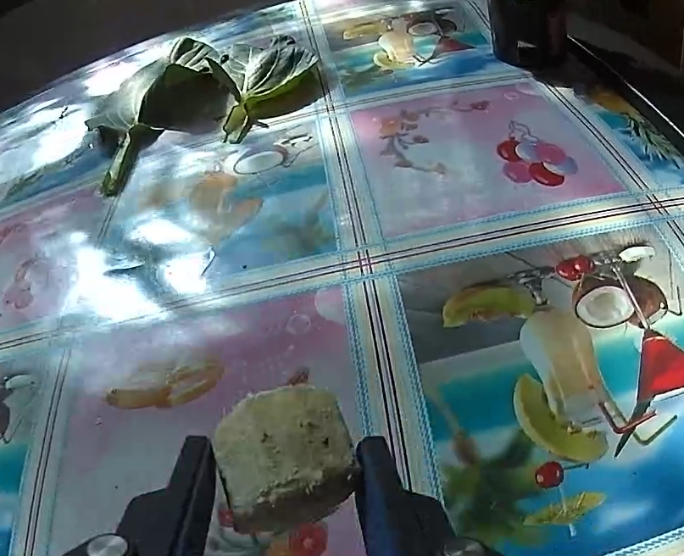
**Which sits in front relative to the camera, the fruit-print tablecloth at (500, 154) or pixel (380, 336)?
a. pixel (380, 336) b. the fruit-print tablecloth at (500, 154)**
a

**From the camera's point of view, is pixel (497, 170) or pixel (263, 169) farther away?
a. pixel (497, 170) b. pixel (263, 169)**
b

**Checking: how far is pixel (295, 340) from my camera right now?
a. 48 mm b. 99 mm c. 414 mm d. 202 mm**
d

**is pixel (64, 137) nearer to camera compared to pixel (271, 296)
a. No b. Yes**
a

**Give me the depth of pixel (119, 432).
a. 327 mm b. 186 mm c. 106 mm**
b

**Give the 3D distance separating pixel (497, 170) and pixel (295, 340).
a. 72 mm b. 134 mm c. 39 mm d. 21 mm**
b

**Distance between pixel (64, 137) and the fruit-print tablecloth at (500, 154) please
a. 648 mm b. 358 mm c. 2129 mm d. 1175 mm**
b

